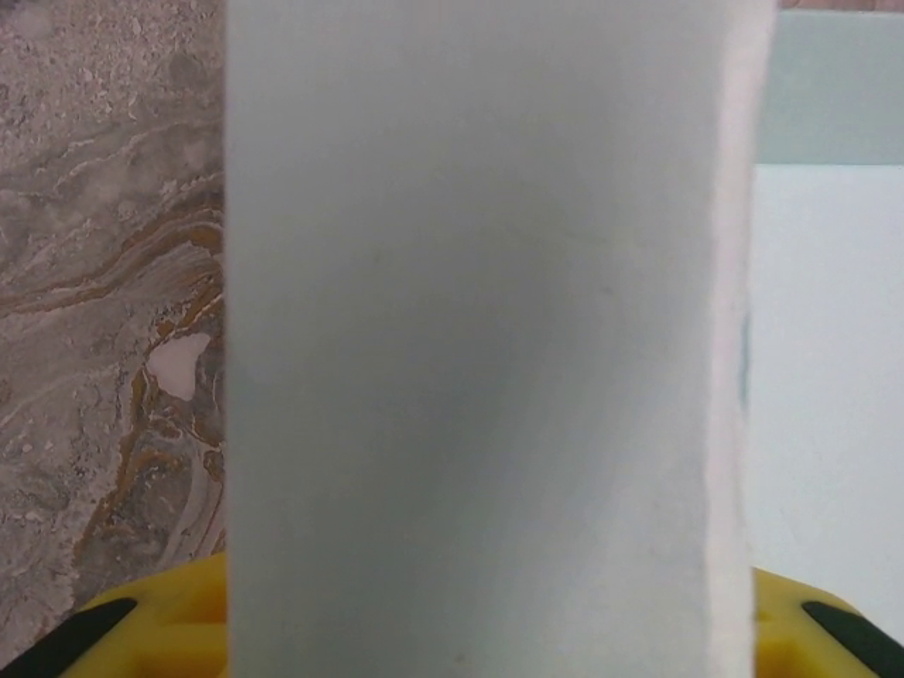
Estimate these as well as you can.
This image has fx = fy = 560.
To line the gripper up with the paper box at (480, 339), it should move 0.1 cm to the right and 5.5 cm up.
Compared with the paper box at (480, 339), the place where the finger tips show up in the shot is lower.
